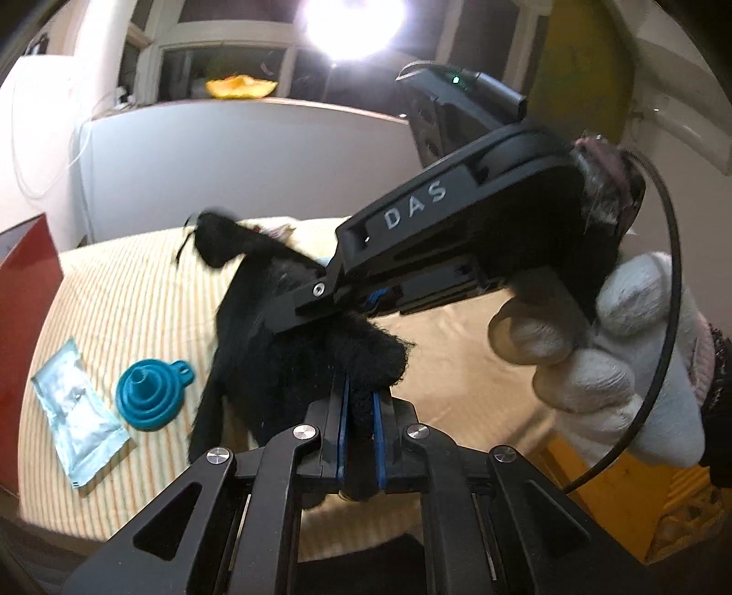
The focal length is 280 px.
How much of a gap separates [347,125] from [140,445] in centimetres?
81.1

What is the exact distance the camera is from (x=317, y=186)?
2.484 feet

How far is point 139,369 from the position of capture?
155mm

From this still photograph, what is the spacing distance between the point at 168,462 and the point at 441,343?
0.257 m

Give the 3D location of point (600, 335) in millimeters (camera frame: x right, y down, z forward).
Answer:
(77, 10, 67)

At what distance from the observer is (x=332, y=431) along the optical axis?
8.3 centimetres

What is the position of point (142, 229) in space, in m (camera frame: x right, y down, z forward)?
(-0.592, -0.204, 0.571)

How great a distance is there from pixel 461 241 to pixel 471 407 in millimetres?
186

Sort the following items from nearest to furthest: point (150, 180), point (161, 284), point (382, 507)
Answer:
point (382, 507)
point (161, 284)
point (150, 180)

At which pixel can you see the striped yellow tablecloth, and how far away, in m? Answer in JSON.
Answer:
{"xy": [137, 293], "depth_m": 0.234}

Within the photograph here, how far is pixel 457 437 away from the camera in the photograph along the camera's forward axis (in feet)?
0.619

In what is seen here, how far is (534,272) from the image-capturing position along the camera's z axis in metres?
0.088

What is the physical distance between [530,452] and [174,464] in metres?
0.269

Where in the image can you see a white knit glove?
[609, 357]

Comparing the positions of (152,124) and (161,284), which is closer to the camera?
(161,284)

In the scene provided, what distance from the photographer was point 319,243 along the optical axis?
0.378 m

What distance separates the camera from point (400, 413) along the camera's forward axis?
93mm

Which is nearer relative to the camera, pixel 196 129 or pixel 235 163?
pixel 196 129

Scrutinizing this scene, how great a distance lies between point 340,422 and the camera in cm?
8.8
